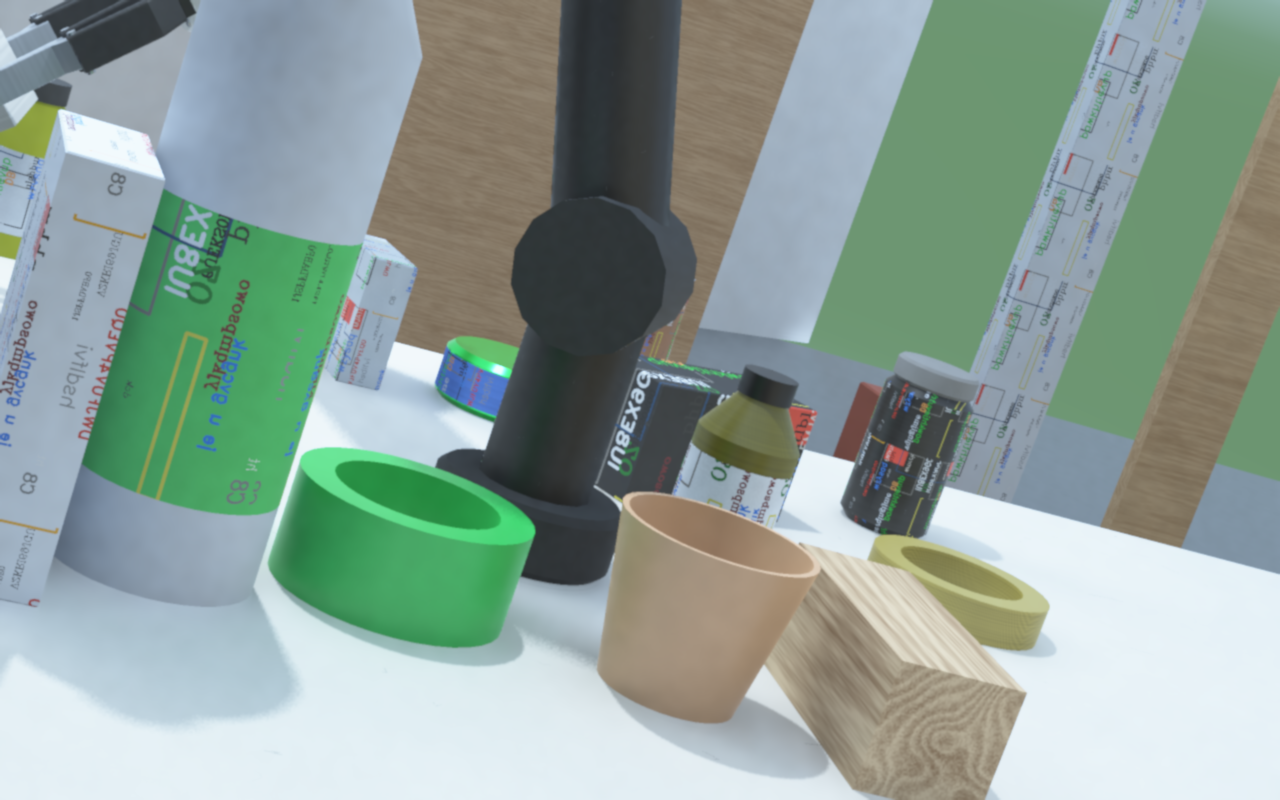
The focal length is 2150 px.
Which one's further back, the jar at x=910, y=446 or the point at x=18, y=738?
the jar at x=910, y=446

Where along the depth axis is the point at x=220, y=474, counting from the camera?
~842 millimeters

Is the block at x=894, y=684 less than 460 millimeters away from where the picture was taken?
no

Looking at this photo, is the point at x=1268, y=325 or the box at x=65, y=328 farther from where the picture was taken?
the point at x=1268, y=325

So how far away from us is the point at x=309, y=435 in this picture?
~1161 millimeters

